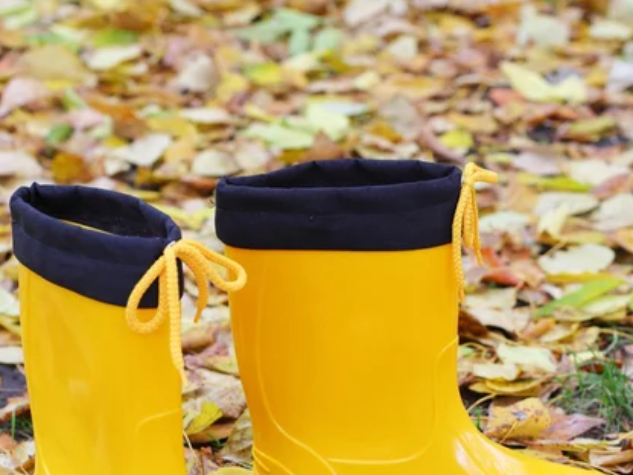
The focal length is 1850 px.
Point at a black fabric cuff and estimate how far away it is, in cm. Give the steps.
Position in the image: (341, 206)
Endpoints: (216, 212), (457, 197)
Apparent size = sqrt((457 - 216)^2 + (212 - 197)^2) = 241 px
Real size ≈ 14.2 cm
Distance = focal length * real size / apparent size = 1850 * 14.2 / 241 = 109.0 cm
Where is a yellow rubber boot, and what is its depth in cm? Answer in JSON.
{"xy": [134, 460], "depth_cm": 102.8}
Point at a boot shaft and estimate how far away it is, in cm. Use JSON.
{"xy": [96, 347], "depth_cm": 100.6}
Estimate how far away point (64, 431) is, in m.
1.060
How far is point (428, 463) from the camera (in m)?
1.151
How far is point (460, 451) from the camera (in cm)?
115.1
